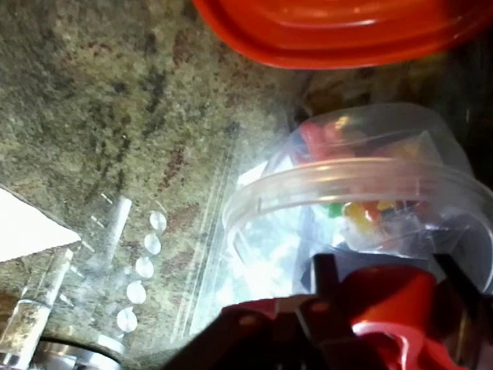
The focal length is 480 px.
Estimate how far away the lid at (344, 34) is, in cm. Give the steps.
Real size ≈ 12.8 cm
Edges: (217, 34), (476, 34)
Size in the image = 476 − 217 = 259 px
Distance from the camera = focal length × real size ÷ size in the image = 480 × 12.8 ÷ 259 = 23.7 cm
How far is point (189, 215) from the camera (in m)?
0.439
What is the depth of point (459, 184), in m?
0.219
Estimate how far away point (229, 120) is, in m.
0.327
